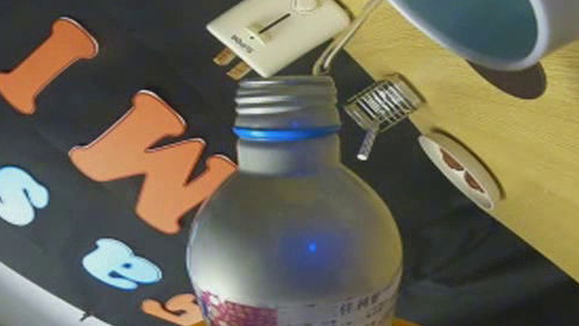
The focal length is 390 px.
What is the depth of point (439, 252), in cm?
121.9
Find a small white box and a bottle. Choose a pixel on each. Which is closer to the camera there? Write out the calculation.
Small white box: at (278, 25), depth: about 45.8 cm
Bottle: at (296, 267), depth: about 9.6 cm
Comparison: 9.6 < 45.8
Closer to the camera: bottle
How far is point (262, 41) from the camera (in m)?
0.468
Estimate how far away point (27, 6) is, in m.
0.653
